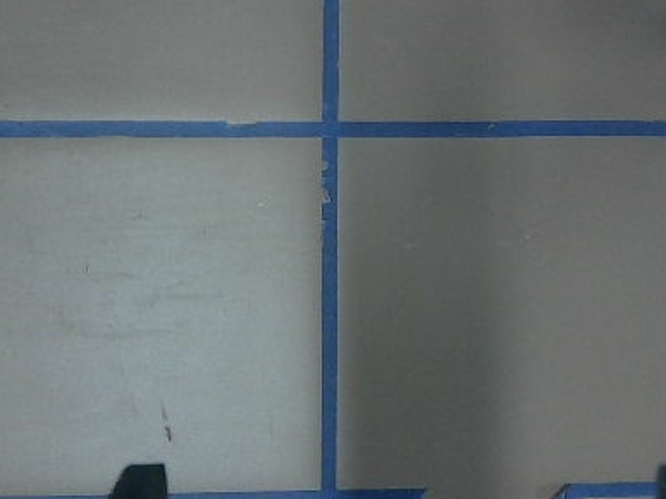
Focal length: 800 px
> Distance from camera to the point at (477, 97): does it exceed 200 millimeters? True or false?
True.
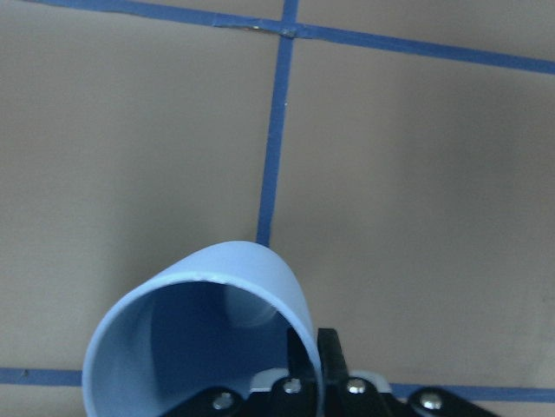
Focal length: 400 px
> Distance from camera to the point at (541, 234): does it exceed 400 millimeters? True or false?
False.
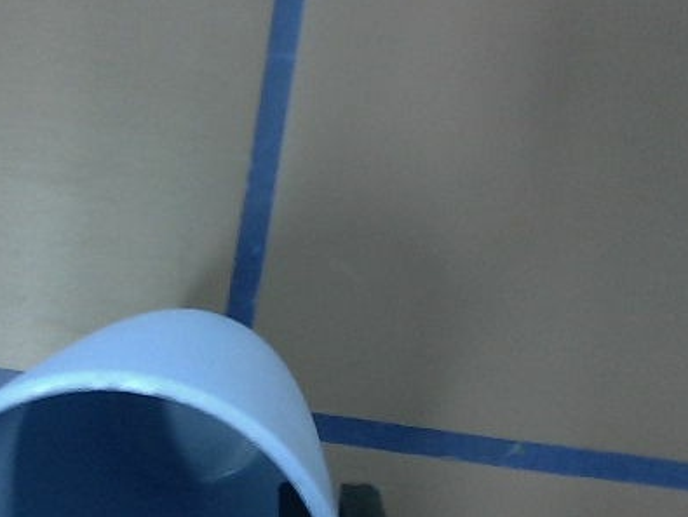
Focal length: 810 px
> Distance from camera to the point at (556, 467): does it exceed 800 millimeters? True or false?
False.
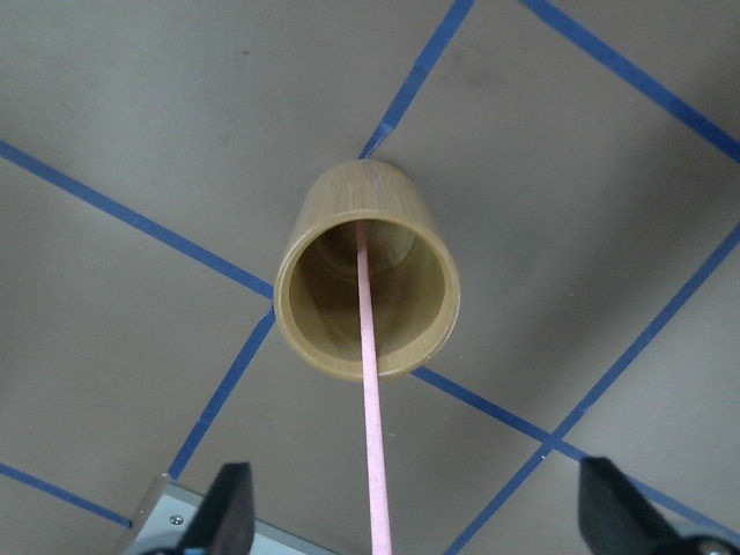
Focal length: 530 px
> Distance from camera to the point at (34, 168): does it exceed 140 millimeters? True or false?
True.
